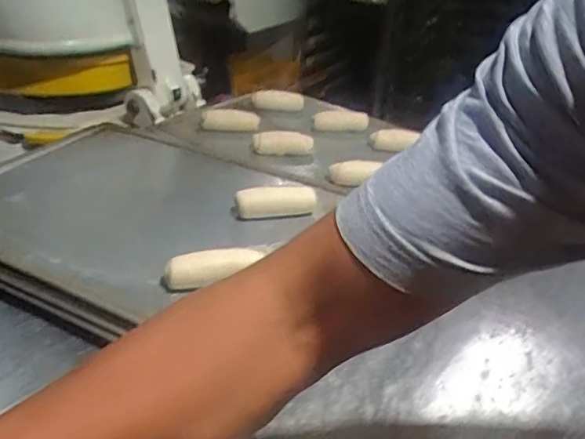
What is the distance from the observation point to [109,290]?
48.8cm

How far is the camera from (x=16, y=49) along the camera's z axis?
0.985 m

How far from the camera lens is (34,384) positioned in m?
0.447

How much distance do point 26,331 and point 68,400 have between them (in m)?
0.301

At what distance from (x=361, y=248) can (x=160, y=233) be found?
0.566m

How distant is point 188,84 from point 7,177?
16.57 inches

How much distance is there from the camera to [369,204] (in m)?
0.244

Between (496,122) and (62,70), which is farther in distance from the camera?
(62,70)

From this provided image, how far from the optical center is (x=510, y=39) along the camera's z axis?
229 millimetres

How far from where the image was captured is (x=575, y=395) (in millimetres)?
477

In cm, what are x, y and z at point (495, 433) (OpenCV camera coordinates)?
(17.3, 18.3, 44.0)

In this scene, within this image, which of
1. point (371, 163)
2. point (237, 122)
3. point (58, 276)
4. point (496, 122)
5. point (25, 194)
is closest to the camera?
point (496, 122)

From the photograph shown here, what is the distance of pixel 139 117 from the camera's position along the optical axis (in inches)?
37.04

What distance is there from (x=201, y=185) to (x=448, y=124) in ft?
1.753

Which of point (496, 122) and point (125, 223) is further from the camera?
point (125, 223)

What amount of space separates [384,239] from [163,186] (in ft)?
1.755

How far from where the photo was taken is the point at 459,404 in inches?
18.34

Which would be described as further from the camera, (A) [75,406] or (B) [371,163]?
(B) [371,163]

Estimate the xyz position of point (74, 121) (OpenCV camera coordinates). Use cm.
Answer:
(-40.2, -18.2, 95.4)

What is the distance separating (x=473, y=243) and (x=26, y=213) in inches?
23.41

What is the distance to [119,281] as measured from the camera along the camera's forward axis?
0.502 m

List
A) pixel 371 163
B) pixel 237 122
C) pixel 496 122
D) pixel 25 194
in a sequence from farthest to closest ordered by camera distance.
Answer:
pixel 237 122 → pixel 371 163 → pixel 25 194 → pixel 496 122

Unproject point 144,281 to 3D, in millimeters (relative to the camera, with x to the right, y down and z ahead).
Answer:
(-144, 60, 501)
